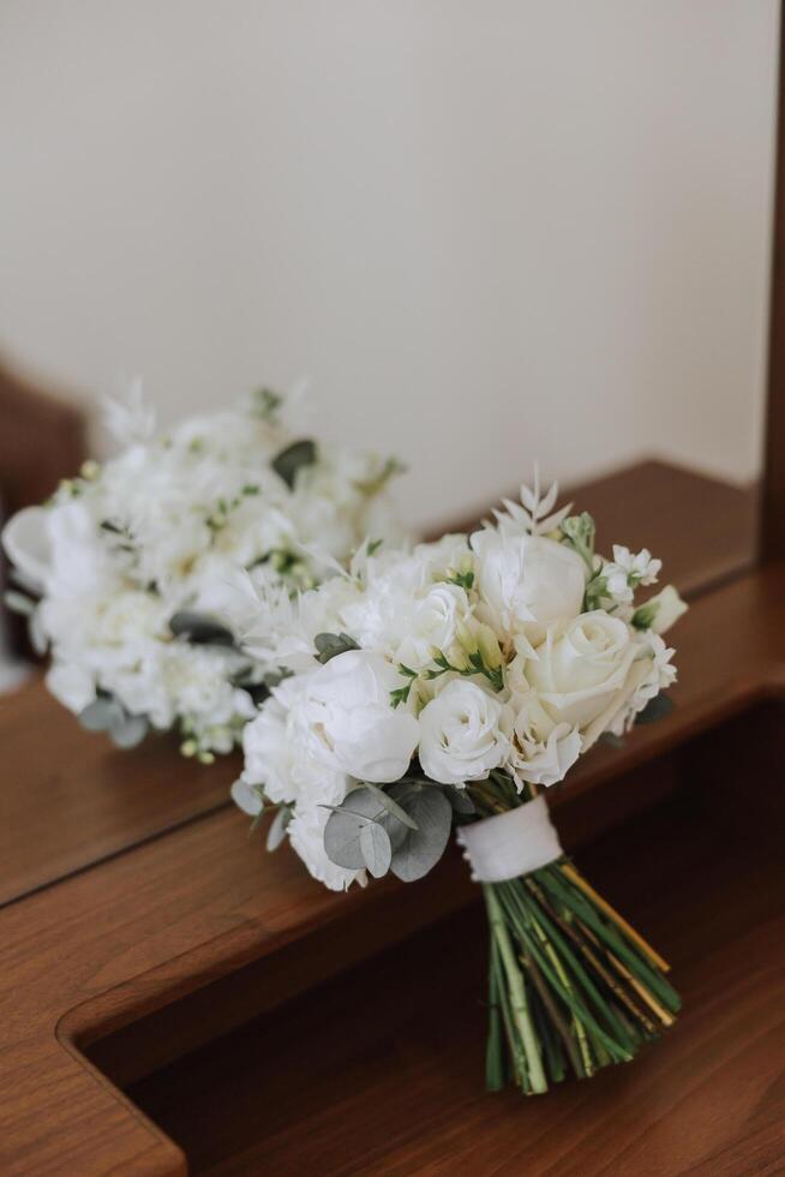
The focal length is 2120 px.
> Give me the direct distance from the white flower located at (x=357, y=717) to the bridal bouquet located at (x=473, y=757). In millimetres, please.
63 millimetres
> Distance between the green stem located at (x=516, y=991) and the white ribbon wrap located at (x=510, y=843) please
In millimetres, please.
89 millimetres
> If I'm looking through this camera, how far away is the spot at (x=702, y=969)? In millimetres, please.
1342 millimetres
